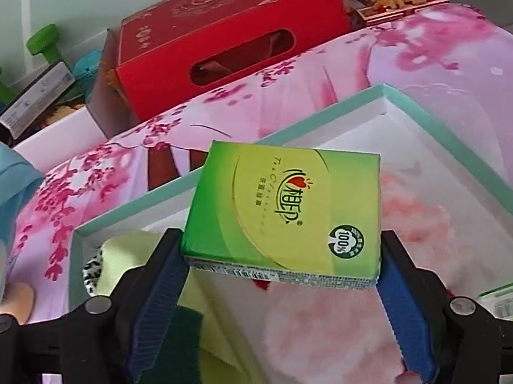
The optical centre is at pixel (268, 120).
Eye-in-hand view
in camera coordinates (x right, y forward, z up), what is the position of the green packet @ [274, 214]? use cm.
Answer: 0.0, 11.2, -2.3
